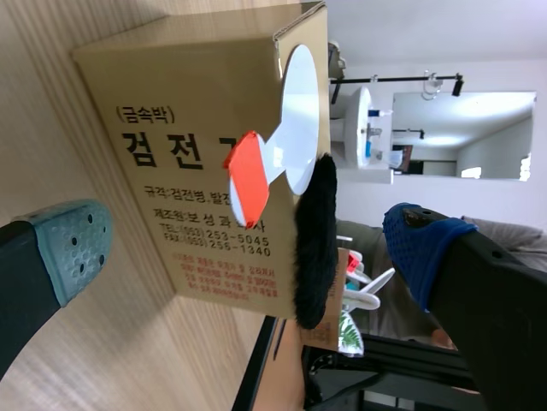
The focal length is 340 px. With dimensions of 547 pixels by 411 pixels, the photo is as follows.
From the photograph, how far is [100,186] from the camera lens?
0.178 metres

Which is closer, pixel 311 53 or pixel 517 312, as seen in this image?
pixel 517 312

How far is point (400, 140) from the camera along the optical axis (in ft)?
8.602

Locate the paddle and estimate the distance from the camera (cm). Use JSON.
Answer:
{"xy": [299, 110], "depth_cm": 15.5}

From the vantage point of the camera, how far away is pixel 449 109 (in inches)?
94.82

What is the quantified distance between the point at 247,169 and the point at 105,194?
11.3cm

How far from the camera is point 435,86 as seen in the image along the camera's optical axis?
7.360 feet

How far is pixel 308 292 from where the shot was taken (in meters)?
0.193

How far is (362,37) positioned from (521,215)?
1613mm

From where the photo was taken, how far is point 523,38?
1.929 meters

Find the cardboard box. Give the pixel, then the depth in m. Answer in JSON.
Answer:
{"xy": [171, 103], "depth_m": 0.150}

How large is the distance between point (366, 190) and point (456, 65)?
106.7 cm

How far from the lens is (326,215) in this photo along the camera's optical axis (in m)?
0.192

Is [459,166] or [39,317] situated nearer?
[39,317]

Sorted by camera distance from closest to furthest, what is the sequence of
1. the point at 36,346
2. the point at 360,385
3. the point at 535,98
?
the point at 36,346 < the point at 360,385 < the point at 535,98

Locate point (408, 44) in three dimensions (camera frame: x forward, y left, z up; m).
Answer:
(2.088, -0.825, 1.005)

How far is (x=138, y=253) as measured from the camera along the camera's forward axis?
0.209 m

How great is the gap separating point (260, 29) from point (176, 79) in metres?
0.041

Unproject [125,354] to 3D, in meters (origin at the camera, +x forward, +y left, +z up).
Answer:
(0.204, 0.095, -0.093)
